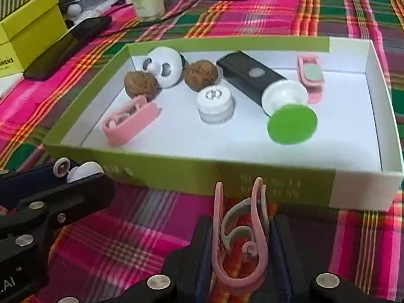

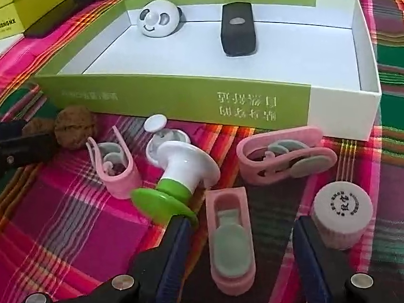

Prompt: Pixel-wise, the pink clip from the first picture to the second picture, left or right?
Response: Right.

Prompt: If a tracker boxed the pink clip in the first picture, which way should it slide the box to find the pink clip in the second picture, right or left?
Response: Right.

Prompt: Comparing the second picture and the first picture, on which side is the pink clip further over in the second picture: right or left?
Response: Right.

